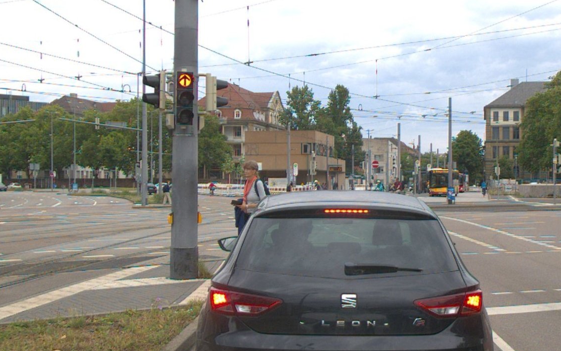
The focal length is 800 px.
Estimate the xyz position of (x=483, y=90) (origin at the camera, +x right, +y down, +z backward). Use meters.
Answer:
(9.14, -3.64, -35.72)

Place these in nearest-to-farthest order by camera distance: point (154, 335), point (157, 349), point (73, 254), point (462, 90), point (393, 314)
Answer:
point (393, 314) → point (157, 349) → point (154, 335) → point (73, 254) → point (462, 90)

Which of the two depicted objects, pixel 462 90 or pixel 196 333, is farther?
pixel 462 90

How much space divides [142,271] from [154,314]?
582 centimetres

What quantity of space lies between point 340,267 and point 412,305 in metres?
0.43

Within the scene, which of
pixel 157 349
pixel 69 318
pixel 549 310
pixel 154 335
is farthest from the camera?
pixel 549 310

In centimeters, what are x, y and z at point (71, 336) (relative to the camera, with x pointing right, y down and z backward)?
(-192, 142, -763)

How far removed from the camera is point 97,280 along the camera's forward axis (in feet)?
43.4

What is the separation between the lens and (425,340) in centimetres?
406

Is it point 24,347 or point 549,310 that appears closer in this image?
point 24,347

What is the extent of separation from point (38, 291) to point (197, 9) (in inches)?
191

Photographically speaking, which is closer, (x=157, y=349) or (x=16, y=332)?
(x=157, y=349)

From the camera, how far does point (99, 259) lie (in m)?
17.7

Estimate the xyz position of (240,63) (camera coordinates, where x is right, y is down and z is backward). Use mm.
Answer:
(-1345, -3650, -27695)

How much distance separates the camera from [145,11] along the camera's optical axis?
5401 cm

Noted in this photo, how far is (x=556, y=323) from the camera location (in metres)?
8.90

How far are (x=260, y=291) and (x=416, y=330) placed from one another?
836mm

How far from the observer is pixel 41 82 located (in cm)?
3360

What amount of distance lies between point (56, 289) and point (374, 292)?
29.9 ft

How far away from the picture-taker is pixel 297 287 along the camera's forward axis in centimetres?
421

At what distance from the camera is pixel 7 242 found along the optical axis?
2312 centimetres

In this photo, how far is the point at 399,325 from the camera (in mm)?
4106

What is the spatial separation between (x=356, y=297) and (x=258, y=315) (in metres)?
0.52
